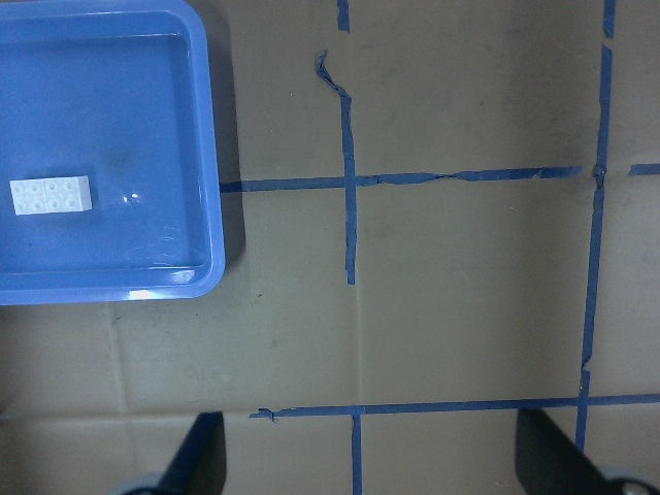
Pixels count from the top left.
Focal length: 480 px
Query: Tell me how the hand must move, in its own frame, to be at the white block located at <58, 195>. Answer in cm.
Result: The TCP reaches the white block located at <58, 195> after a tool-frame translation of 27 cm left, 7 cm up and 29 cm forward.
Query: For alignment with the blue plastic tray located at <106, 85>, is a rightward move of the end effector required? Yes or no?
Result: No
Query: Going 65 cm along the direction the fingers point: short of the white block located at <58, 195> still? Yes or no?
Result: No
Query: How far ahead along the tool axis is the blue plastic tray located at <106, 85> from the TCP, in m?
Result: 0.30 m.
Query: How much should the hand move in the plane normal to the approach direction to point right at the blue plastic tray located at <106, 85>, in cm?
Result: The gripper should go 22 cm left and 18 cm up.
